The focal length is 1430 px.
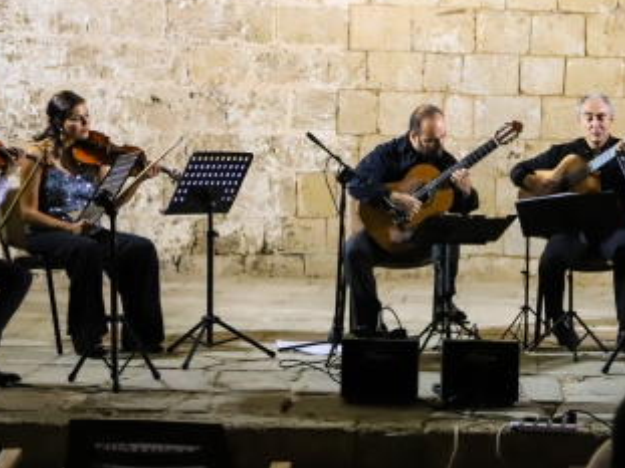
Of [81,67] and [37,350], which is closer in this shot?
[37,350]

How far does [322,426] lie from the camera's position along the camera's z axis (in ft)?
16.2

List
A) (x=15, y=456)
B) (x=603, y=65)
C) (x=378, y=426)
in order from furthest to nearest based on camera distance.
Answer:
(x=603, y=65) > (x=378, y=426) > (x=15, y=456)

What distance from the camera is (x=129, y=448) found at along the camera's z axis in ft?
10.2

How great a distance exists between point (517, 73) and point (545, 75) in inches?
7.3

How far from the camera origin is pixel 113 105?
30.8 feet

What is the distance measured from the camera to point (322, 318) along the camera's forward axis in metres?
7.68

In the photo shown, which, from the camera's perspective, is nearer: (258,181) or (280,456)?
(280,456)

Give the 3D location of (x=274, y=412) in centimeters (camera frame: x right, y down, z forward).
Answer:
(-14, 64, 512)

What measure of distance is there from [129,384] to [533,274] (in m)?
4.11

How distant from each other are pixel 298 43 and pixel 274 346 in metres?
3.29

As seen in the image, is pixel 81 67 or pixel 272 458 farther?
pixel 81 67

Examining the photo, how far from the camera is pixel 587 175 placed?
6.66 m

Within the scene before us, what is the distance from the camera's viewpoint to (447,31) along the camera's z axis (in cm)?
939

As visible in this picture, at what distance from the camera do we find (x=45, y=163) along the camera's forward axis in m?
6.66

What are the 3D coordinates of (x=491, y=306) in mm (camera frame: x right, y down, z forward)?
(1027, 415, 8154)

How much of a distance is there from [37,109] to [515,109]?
3.05 metres

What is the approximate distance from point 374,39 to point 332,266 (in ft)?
5.00

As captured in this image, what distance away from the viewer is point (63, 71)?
9.28 m

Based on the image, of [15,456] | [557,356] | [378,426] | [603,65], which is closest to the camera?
[15,456]

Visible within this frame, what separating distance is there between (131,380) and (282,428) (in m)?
1.10

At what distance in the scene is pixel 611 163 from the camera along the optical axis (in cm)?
673

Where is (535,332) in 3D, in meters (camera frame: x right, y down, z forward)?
(1.05, 0.46, 6.66)
